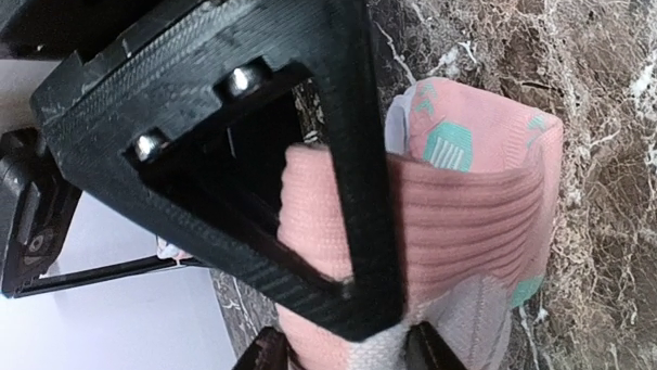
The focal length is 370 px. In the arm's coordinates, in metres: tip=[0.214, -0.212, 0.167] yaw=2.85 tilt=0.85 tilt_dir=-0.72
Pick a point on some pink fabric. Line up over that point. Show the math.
Pink fabric: pixel (473, 228)
Going straight down, the gripper lands at: (347, 340)
Gap right in the picture: about 0.021 m
Gap up in the picture: about 0.030 m
Picture right, in the arm's axes = (cos(yaw), sin(yaw)) = (cos(2.85), sin(2.85)) = (-0.958, 0.287)
Picture up, in the arm's axes = (-sin(yaw), cos(yaw)) = (-0.287, -0.958)
Move = gap right * picture right + gap up * picture up = 0.021 * (-0.958, 0.287) + 0.030 * (-0.287, -0.958) = (-0.029, -0.023) m
New position = tip + move = (0.214, -0.212) + (-0.029, -0.023) = (0.185, -0.235) m
Length of the move = sqrt((-0.029)^2 + (-0.023)^2) = 0.037 m
Lined up to begin with (within 0.02 m)? 0.037 >= 0.02, so no
